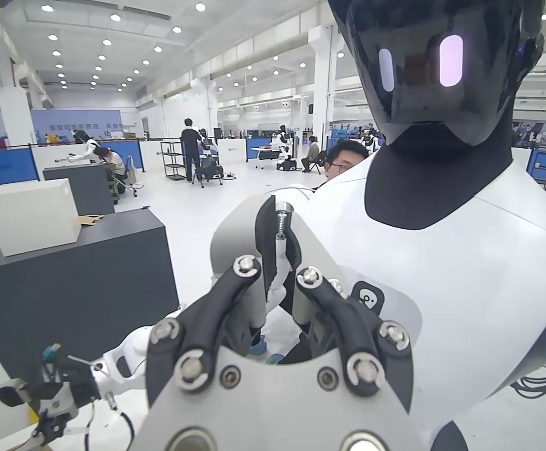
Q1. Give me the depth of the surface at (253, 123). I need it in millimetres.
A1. 7414 mm

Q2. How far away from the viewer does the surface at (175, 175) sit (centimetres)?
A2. 606.7 cm

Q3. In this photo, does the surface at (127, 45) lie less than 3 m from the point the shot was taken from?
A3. Nope

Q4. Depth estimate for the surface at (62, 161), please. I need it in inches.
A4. 167.9 in

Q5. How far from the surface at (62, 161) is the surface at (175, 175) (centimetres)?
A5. 233.6 cm

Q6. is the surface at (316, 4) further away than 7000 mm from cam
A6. Nope

